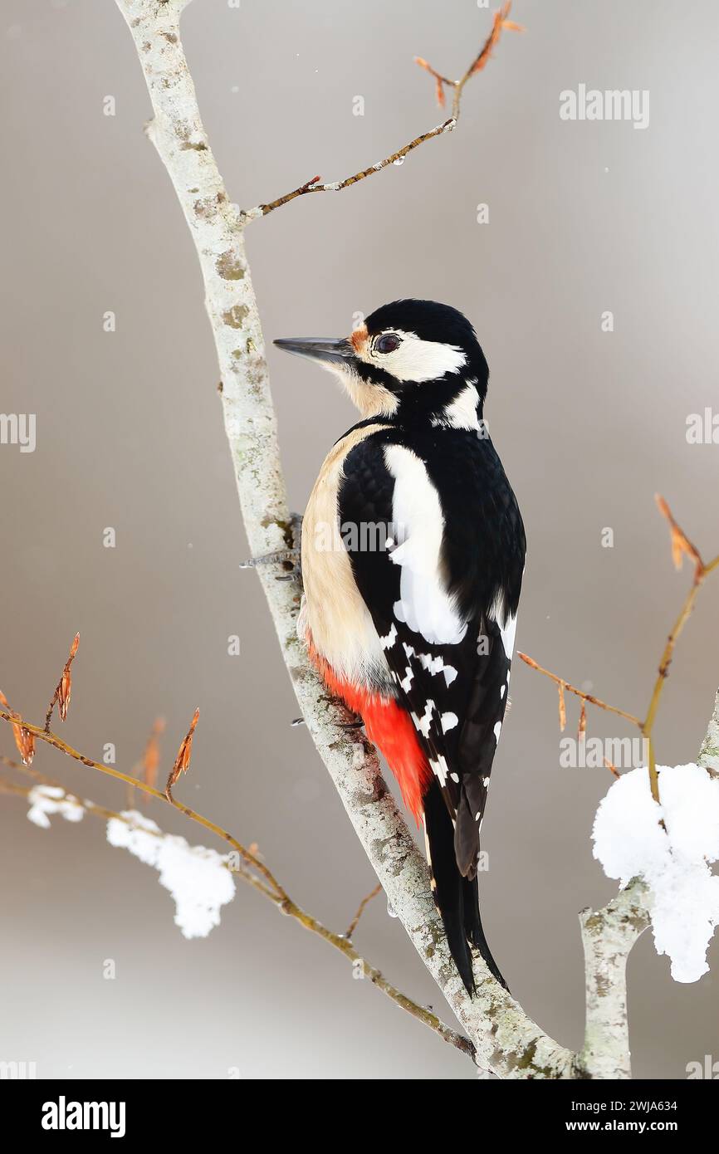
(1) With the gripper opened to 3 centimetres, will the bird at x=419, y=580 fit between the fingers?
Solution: no
